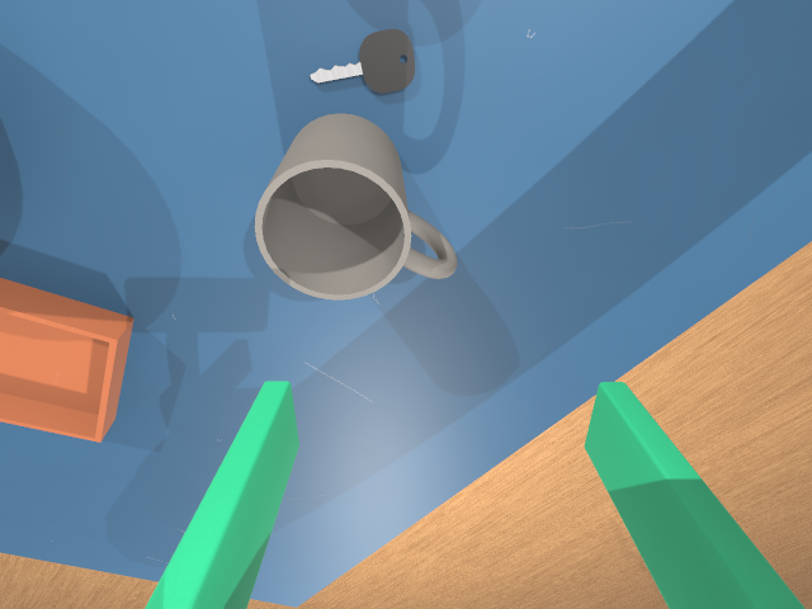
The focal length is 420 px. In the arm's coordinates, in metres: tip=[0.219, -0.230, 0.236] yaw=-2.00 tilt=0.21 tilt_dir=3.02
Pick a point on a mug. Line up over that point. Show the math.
Mug: pixel (344, 213)
Going straight down, the gripper lands at: (406, 190)
Error right in the image ≈ -0.038 m
Error up in the image ≈ -0.012 m
Image right, in the arm's axes = (cos(yaw), sin(yaw)) = (cos(-2.00), sin(-2.00)) = (-0.416, -0.909)
Image up, in the arm's axes = (-sin(yaw), cos(yaw)) = (0.909, -0.416)
Move = error right × image right + error up × image up = -0.038 × (-0.416, -0.909) + (-0.012) × (0.909, -0.416) = (0.005, 0.040) m
Goal = tip + move = (0.219, -0.230) + (0.005, 0.040) = (0.224, -0.190) m
Length of the move = √(0.005² + 0.040²) = 0.040 m
Lined up to begin with (within 0.02 m)? 0.040 ≥ 0.02, so no
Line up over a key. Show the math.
Key: pixel (378, 62)
Going straight down, the gripper lands at: (406, 190)
Error right in the image ≈ -0.013 m
Error up in the image ≈ 0.068 m
Image right, in the arm's axes = (cos(yaw), sin(yaw)) = (cos(-2.00), sin(-2.00)) = (-0.416, -0.909)
Image up, in the arm's axes = (-sin(yaw), cos(yaw)) = (0.909, -0.416)
Move = error right × image right + error up × image up = -0.013 × (-0.416, -0.909) + 0.068 × (0.909, -0.416) = (0.067, -0.016) m
Goal = tip + move = (0.219, -0.230) + (0.067, -0.016) = (0.286, -0.246) m
Length of the move = √(0.067² + (-0.016)²) = 0.069 m
Lined up to begin with (within 0.02 m)? 0.069 ≥ 0.02, so no
